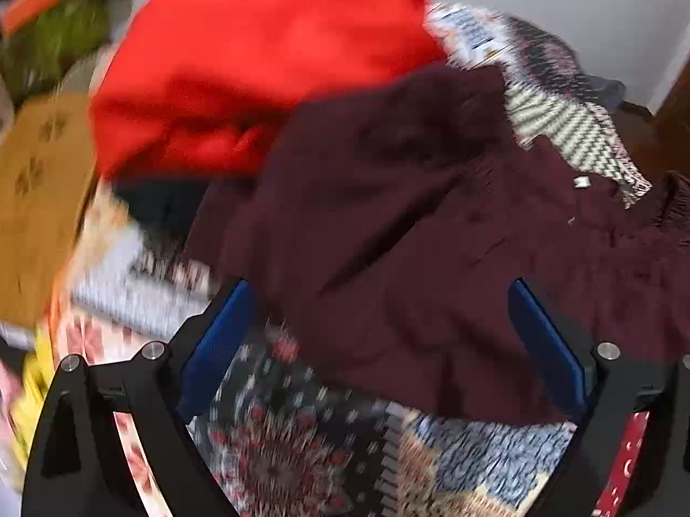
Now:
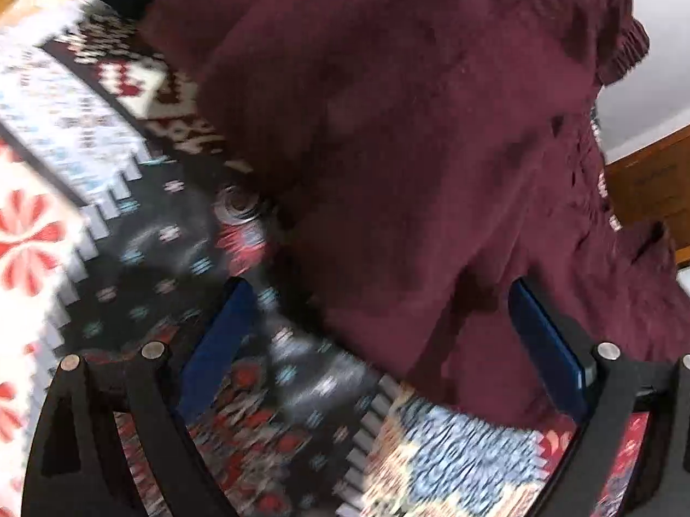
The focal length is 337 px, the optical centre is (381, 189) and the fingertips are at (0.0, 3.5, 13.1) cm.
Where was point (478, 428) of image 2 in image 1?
[498, 430]
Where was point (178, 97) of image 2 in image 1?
[217, 277]
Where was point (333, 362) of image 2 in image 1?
[355, 401]
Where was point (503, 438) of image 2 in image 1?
[529, 434]
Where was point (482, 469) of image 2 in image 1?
[509, 463]
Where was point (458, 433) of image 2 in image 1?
[477, 436]
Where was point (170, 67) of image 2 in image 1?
[211, 262]
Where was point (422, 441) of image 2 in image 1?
[443, 447]
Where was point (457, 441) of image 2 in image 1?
[477, 443]
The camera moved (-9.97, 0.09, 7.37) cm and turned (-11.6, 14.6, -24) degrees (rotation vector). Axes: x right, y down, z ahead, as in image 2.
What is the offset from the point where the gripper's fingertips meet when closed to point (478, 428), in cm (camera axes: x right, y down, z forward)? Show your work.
In image 1: (498, 430)
Lens distortion: too large to triangulate
Estimated depth ~ 16.2 cm
Right of the camera ~ 6.0 cm
Down from the camera ~ 14.7 cm
Offset = (right, down, depth) - fingertips = (6.0, 14.7, 16.2) - (0.0, 3.5, 13.1) = (6.0, 11.2, 3.1) cm
Would closing now pinch that exact spot? no
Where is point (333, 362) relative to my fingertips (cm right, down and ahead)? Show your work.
In image 1: (355, 401)
Lens distortion: too large to triangulate
Estimated depth ~ 13.7 cm
Right of the camera ~ -2.1 cm
Down from the camera ~ 7.8 cm
Offset = (right, down, depth) - fingertips = (-2.1, 7.8, 13.7) - (0.0, 3.5, 13.1) = (-2.1, 4.3, 0.6) cm
Would closing now pinch that exact spot? no
